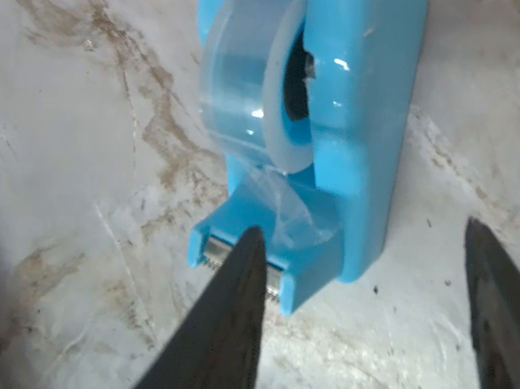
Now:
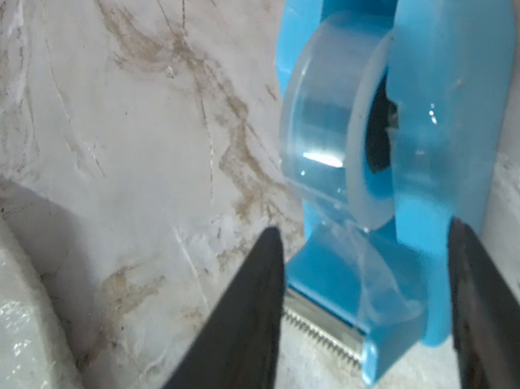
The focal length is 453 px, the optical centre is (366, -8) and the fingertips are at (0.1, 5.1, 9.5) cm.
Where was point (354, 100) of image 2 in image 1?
[270, 51]
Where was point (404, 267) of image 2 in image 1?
[321, 208]
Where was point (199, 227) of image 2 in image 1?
[121, 199]
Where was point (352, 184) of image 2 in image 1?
[270, 131]
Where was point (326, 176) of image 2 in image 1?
[245, 124]
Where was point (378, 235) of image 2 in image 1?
[297, 181]
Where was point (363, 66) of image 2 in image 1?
[281, 19]
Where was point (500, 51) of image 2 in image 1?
[414, 11]
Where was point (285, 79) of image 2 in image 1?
[205, 36]
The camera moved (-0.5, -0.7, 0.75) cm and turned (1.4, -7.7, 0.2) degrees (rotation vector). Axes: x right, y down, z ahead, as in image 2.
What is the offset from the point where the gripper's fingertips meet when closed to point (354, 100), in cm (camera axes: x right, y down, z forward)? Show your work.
Match in image 1: (270, 51)
Lens distortion: small
With the camera's turn undone = (270, 51) rotated by (-1.4, 7.7, -0.2) degrees = (332, 61)
Parallax in y = 61 − 100 = -39 px
Pixels from centre = 61 − (-8) = 69 px
Depth = (focal length × move down − pixels from centre × move ahead) / parallax = (453 × (-0.7) − 69 × 0.75) / (-39) = (-317.1 − 51.75) / (-39) = -368.85 / (-39) = 9.5 cm
Right of the camera ≈ -0.3 cm
Down from the camera ≈ 2.1 cm
Offset = (right, down, depth) − fingertips = (-0.3, 2.1, 9.5) − (0.1, 5.1, 9.5) = (-0.4, -3.0, 0.0) cm
Between the fingers? no
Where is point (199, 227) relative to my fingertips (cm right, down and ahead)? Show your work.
Match in image 1: (121, 199)
Lens distortion: small, but non-square pixels can throw off triangulation
Estimated depth ≈ 20.1 cm
Right of the camera ≈ -7.5 cm
Down from the camera ≈ 9.7 cm
Offset = (right, down, depth) − fingertips = (-7.5, 9.7, 20.1) − (0.1, 5.1, 9.5) = (-7.6, 4.6, 10.6) cm
Between the fingers? no
